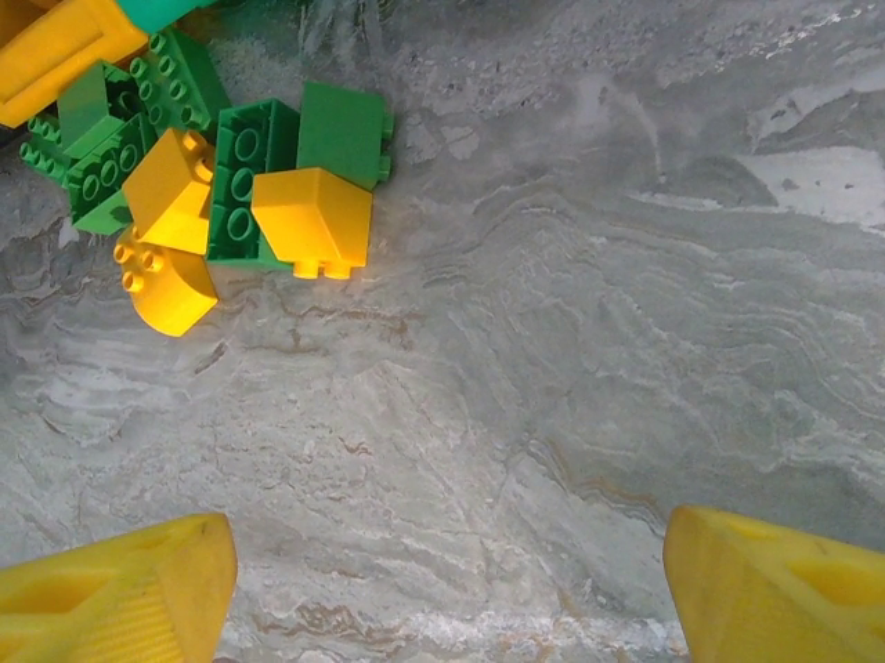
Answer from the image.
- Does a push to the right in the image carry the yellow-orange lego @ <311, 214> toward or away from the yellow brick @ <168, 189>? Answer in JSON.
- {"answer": "away from"}
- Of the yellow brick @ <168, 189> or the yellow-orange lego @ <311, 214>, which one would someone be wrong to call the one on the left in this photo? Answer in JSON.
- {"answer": "the yellow-orange lego"}
